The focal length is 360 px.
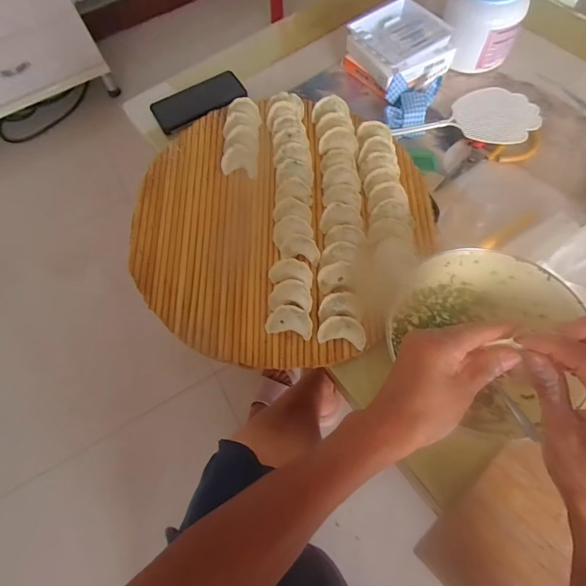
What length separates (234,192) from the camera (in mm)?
537

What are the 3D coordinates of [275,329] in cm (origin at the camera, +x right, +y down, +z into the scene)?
(-2.2, 4.6, 44.6)

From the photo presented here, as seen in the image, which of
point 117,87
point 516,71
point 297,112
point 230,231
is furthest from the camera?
point 117,87

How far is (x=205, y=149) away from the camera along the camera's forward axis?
56.5 cm

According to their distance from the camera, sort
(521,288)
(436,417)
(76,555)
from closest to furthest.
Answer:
(436,417) → (521,288) → (76,555)

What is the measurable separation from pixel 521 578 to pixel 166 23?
6.788 ft

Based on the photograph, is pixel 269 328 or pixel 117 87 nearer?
pixel 269 328

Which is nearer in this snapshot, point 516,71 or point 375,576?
point 516,71

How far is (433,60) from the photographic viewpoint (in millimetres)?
618

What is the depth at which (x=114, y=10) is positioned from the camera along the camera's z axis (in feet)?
4.609

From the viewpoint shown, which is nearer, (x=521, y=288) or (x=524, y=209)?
(x=521, y=288)

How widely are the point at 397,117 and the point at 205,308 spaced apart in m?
0.438

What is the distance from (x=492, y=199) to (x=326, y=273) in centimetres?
27.1

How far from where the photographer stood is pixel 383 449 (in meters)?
0.250

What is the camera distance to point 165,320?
0.462 m

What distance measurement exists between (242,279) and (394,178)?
0.256 meters

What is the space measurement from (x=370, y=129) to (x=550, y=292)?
0.327m

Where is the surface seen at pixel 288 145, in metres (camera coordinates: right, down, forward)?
(-0.007, -0.217, 0.537)

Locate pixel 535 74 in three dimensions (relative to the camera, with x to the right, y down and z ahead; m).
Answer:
(0.429, -0.387, 0.660)

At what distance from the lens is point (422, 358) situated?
24.8 centimetres

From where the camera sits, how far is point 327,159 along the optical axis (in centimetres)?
52.9

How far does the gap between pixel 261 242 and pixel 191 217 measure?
11.2 centimetres

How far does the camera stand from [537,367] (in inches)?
9.92
